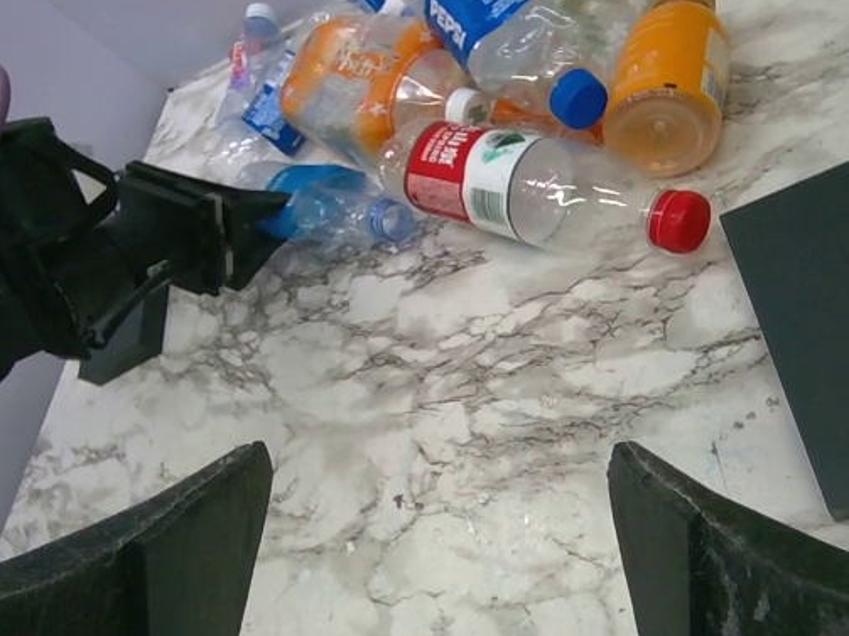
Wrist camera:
<question>A person faces the camera. To push the bottle seen at column 669, row 90 toward the label seen at column 463, row 166, which way should they slide it, their right or left?</question>
<answer>Right</answer>
<question>To place a cup beside the label seen at column 463, row 166 on the side away from the bottle seen at column 669, row 90, should it go right or left of the label seen at column 463, row 166 in the image?</question>
<answer>Left</answer>
